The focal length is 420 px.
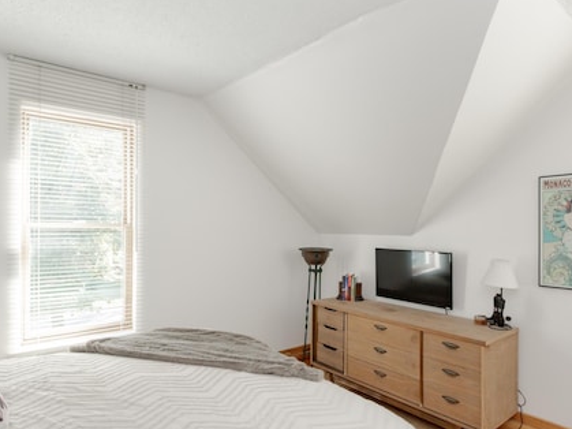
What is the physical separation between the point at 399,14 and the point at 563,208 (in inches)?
61.5

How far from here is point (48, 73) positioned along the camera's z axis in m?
3.18

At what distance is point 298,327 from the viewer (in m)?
4.38

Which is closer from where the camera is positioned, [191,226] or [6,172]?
[6,172]

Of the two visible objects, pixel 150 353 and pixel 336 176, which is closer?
pixel 150 353

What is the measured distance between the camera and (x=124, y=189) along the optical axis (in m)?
3.47

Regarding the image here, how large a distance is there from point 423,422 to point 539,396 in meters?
0.82

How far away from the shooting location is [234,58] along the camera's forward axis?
2.90 metres

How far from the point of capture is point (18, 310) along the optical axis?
3.02 meters

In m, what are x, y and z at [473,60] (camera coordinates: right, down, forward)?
(0.96, -0.78, 2.10)

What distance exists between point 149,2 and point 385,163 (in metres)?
1.79

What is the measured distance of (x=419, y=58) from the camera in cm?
228

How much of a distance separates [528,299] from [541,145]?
102 centimetres

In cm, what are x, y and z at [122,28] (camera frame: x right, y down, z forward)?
(-91, -105, 253)

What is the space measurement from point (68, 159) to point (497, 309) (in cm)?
322

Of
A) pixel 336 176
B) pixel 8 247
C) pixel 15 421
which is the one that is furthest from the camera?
pixel 336 176

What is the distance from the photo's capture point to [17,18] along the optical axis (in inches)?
98.4

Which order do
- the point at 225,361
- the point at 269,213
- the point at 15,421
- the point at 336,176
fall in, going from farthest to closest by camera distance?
the point at 269,213 > the point at 336,176 > the point at 225,361 > the point at 15,421

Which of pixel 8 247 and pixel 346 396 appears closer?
pixel 346 396

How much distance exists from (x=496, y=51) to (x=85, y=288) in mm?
3155

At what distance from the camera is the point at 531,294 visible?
2656 mm

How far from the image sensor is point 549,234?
8.41 ft

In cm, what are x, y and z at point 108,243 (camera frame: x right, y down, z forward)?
(-135, 23, 340)
